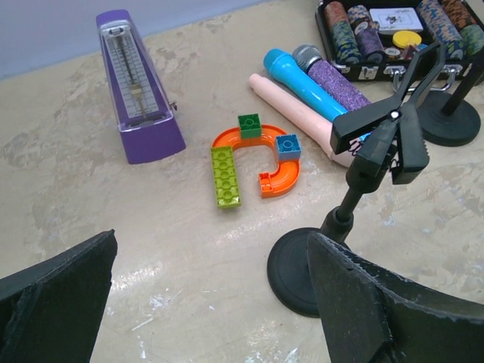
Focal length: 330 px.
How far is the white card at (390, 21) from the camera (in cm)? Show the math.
Physical size ≈ 8.9 cm
Endpoints: (375, 22), (419, 20)
Size in the image = √((419 - 375)² + (22 - 20)²) = 44 px
Distance from the camera = focal length × physical size / size in the image = 330 × 8.9 / 44 = 66.8 cm
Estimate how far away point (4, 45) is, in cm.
61.6
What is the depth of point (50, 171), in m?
0.501
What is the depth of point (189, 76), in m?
0.607
